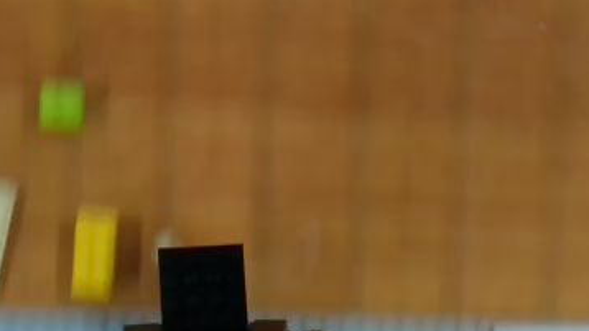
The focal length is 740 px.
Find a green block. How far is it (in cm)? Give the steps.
Position in the image: (63, 91)
Edges: (61, 81), (61, 132)
Size in pixels = 132 - 81 = 51 px
Physical size ≈ 2.1 cm
Distance from the camera = focal length · physical size / size in pixels = 740 · 2.1 / 51 = 30.5 cm
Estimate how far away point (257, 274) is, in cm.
30.2
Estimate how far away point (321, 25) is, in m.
0.30
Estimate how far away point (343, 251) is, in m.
0.30
